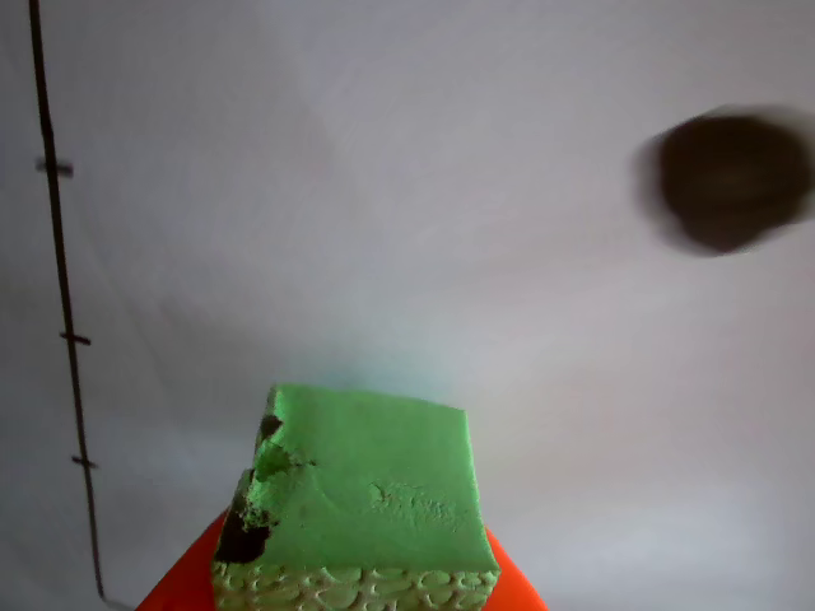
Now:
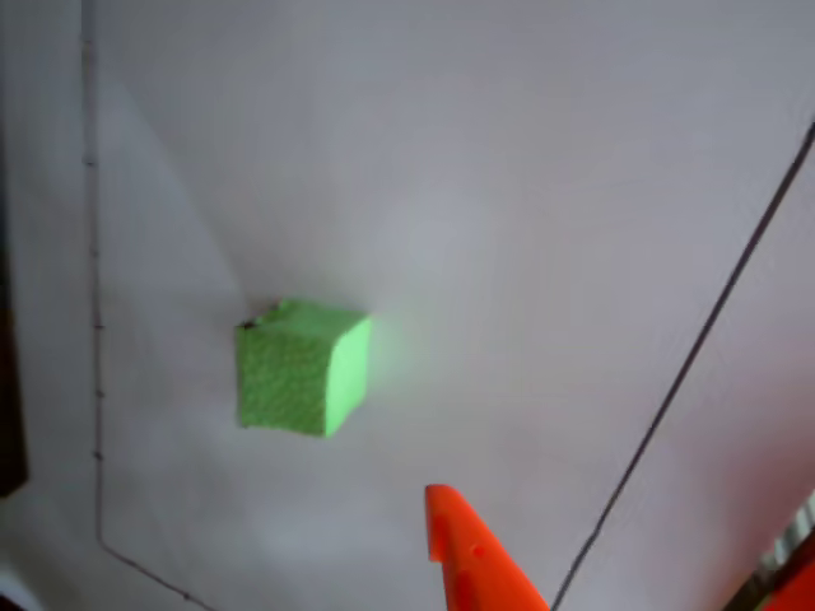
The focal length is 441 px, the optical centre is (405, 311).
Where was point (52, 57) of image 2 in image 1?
out of view
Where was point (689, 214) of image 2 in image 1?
out of view
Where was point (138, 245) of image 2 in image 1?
out of view
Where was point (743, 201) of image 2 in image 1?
out of view
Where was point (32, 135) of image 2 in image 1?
out of view
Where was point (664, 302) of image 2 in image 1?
out of view
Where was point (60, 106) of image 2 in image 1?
out of view
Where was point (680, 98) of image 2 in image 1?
out of view
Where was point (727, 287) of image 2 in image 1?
out of view
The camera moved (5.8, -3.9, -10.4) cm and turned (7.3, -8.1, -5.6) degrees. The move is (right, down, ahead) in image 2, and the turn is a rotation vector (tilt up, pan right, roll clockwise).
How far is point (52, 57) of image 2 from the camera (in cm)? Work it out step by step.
In image 1: out of view, so can't triangulate
Depth by eye: about 14.3 cm
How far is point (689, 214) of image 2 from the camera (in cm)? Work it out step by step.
In image 1: out of view, so can't triangulate
Depth by eye: about 11.4 cm
